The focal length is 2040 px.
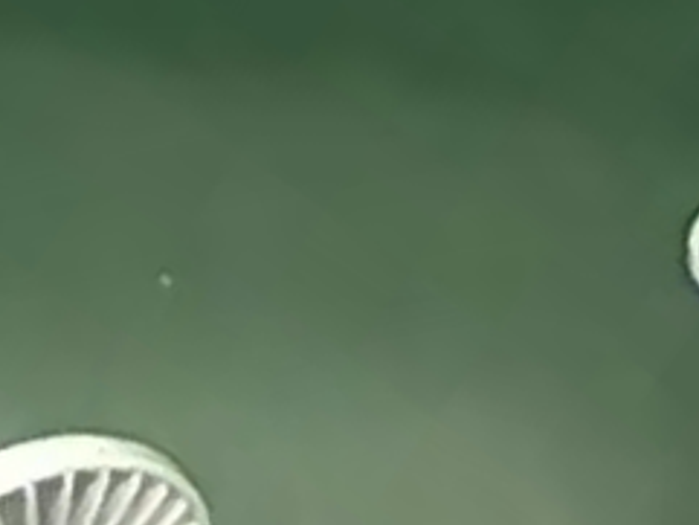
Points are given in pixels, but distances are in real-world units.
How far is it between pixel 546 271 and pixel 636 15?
0.074 metres

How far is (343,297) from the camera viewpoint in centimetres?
51.4

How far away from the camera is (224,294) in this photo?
1.685ft

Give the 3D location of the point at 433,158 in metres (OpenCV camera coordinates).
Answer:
(0.022, -0.027, 0.525)

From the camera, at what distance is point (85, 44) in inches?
21.35

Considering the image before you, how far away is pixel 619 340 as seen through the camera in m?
0.510

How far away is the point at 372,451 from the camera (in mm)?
504

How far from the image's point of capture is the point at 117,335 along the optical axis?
51.0 cm

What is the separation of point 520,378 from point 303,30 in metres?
0.110

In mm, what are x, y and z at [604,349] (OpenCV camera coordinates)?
(64, 22, 510)

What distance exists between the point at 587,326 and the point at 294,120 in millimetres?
94

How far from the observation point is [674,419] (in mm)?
506

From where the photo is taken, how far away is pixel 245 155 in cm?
52.8

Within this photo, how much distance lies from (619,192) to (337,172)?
73mm

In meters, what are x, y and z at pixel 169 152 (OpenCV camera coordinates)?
(-0.047, -0.029, 0.530)

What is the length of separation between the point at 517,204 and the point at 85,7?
0.421 ft

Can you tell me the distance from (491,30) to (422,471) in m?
0.119

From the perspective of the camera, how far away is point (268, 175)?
1.726 ft
